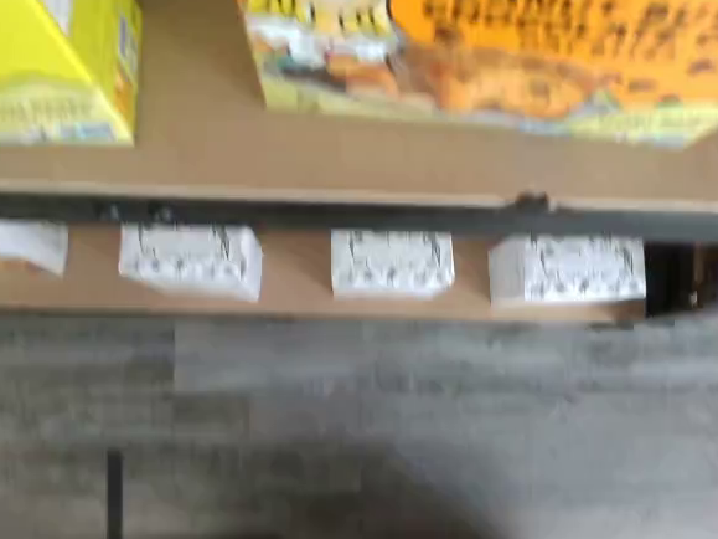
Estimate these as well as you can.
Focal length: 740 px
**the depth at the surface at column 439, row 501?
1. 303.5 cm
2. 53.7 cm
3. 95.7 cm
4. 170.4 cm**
3

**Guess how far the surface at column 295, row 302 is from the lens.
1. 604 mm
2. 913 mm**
2

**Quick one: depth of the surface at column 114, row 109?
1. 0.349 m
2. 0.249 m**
2

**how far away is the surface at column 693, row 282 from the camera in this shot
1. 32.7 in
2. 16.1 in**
1

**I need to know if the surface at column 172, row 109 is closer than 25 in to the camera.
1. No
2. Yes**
2

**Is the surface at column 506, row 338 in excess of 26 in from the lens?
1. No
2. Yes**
2

